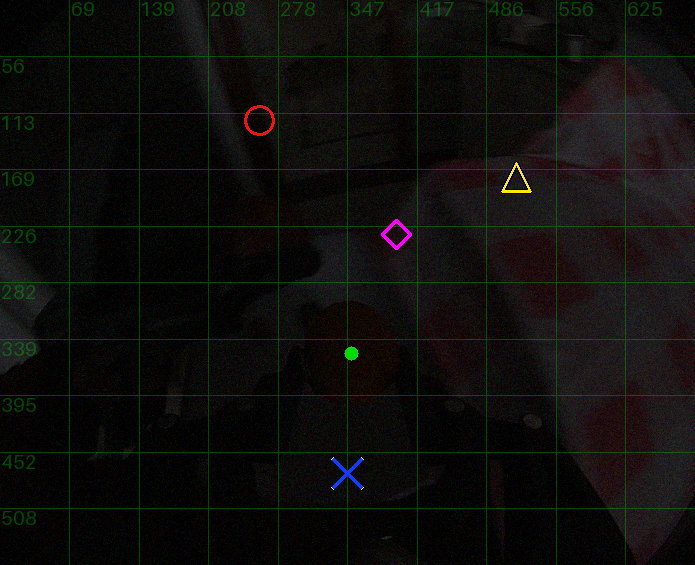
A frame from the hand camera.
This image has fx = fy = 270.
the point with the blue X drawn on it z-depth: 27 cm
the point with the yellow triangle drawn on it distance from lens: 19 cm
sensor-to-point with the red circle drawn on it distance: 106 cm
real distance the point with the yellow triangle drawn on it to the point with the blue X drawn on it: 37 cm
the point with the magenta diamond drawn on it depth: 23 cm
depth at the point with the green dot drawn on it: 10 cm
